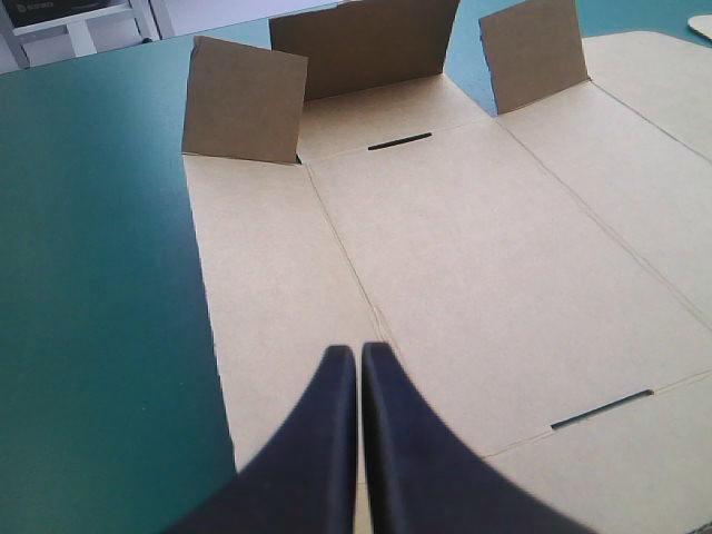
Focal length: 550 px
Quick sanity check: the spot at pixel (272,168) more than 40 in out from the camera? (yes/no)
no
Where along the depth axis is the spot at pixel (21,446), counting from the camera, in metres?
~0.298 m
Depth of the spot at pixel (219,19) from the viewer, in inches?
~112.3 in
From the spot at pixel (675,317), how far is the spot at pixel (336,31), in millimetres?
~343 mm
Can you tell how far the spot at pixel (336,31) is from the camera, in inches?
~19.0 in
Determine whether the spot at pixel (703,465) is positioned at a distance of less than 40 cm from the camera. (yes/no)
yes
